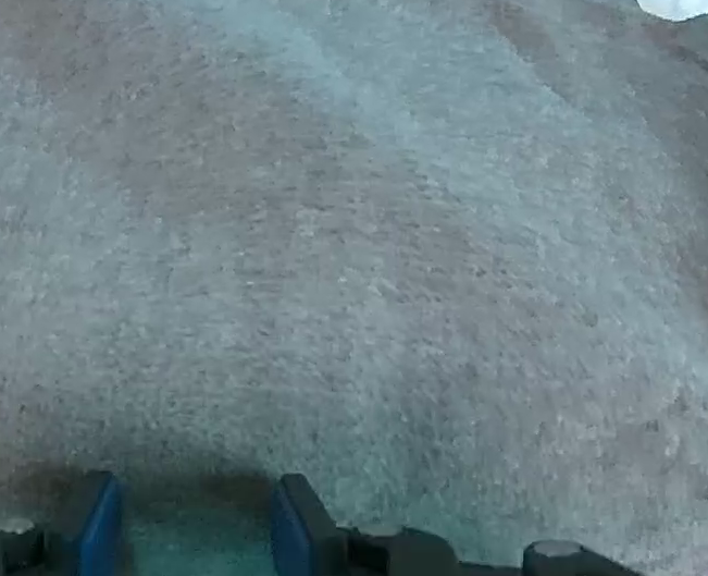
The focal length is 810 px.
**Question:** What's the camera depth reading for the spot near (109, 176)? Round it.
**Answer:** 0.18m.

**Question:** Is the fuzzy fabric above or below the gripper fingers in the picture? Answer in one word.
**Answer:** Above

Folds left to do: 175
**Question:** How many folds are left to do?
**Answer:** There are 175 folds left to do.

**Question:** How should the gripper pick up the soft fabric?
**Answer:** Pinch a raised fold gently between the fingers and lift slowly so the fabric doesn't snag or slip.

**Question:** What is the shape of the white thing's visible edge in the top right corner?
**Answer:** Its visible edge is curved and rounded.

